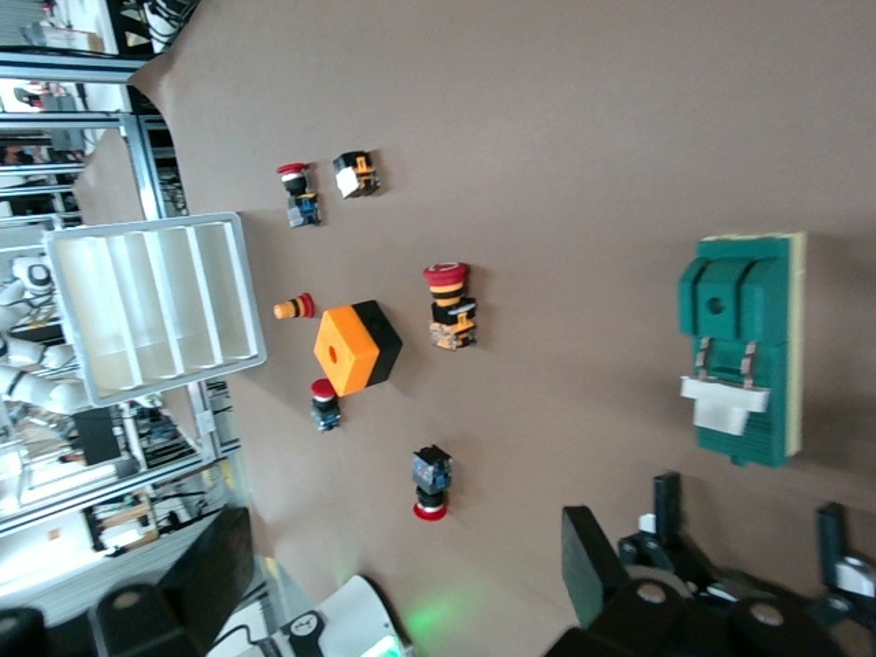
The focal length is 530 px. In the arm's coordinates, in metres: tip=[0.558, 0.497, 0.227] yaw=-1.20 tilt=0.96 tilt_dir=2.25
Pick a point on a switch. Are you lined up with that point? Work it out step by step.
Switch: at (743, 349)
Spot straight below the gripper: (722, 361)
Gap right in the picture ≈ 0.008 m
Gap up in the picture ≈ 0.010 m
Picture right, in the arm's axes = (cos(yaw), sin(yaw)) = (cos(-1.20), sin(-1.20)) = (0.362, -0.932)
Picture up, in the arm's axes = (-sin(yaw), cos(yaw)) = (0.932, 0.362)
Move = gap right * picture right + gap up * picture up = 0.008 * (0.362, -0.932) + 0.010 * (0.932, 0.362) = (0.012, -0.004) m
Goal = tip + move = (0.558, 0.497) + (0.012, -0.004) = (0.570, 0.493) m
Distance to move = sqrt(0.012^2 + (-0.004)^2) = 0.013 m
Lined up (within 0.02 m)? 0.013 < 0.02, so yes
